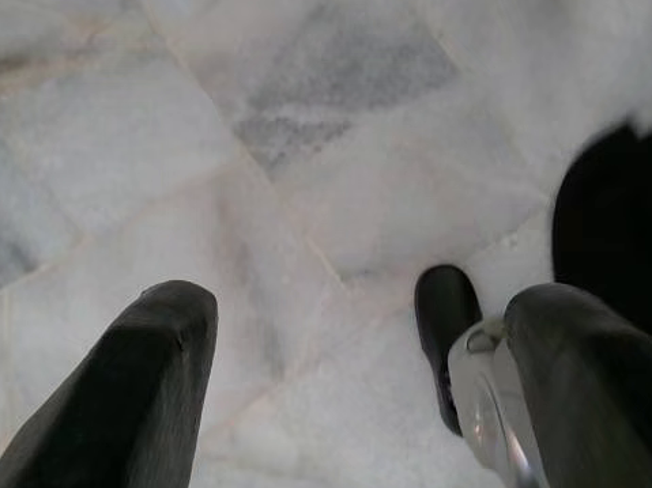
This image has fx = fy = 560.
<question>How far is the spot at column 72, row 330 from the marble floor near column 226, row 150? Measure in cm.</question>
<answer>~29.2 cm</answer>
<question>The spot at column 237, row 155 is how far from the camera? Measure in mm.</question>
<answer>Looks like 653 mm.</answer>
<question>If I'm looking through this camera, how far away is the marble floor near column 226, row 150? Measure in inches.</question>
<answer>I'd estimate 25.8 in.</answer>
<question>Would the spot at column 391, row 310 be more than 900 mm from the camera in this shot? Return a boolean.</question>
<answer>false</answer>
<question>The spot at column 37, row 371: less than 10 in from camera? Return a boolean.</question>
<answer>false</answer>
